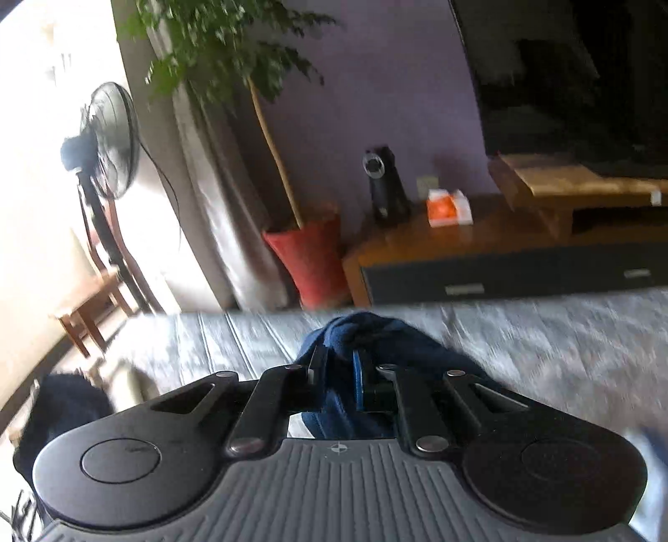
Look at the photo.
The depth gap between the wooden TV stand at (501,259) and the farther point (288,169) is 18.7 in.
The depth gap between point (179,344) and the farther point (274,95) is 5.8 in.
The depth gap between point (595,220) and the farther point (194,188) is 14.3 in.
The depth gap between the black speaker at (384,187) and the farther point (207,301) is 7.3 in.
The orange-and-white box at (449,208) appears at a camera distance of 33.8 in.
